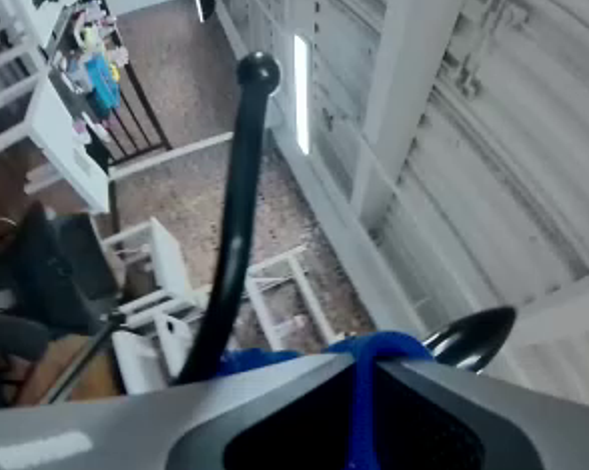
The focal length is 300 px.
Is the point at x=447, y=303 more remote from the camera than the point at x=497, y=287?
yep
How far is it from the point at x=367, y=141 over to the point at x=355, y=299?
approximately 1.73 m
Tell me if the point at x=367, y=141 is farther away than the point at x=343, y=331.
nope
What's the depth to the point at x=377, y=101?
approximately 1.71 m
